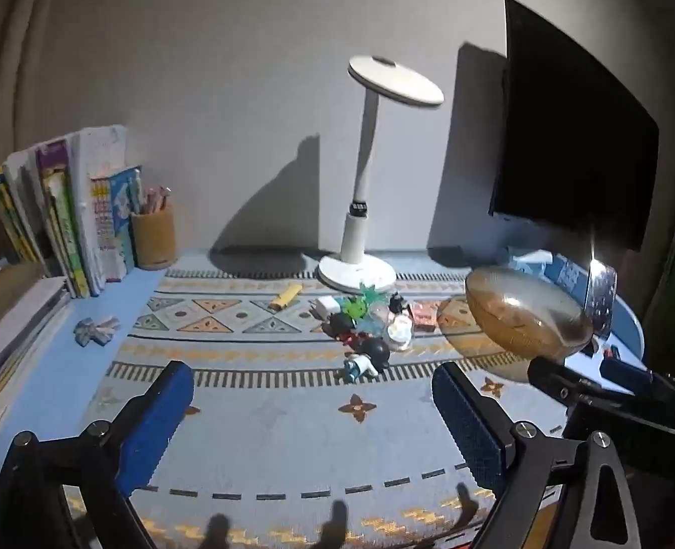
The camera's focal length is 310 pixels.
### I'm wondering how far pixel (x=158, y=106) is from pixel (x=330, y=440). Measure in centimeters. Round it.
67 centimeters.

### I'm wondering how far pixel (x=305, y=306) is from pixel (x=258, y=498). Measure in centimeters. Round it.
33 centimeters.

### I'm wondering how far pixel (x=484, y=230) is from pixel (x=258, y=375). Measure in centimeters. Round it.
68 centimeters.

